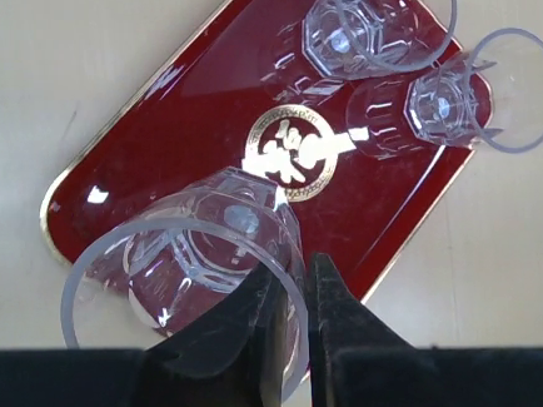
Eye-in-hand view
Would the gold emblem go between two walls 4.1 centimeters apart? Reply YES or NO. NO
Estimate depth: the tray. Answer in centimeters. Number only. 26.1
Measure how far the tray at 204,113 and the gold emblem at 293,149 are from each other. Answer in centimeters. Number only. 5.3
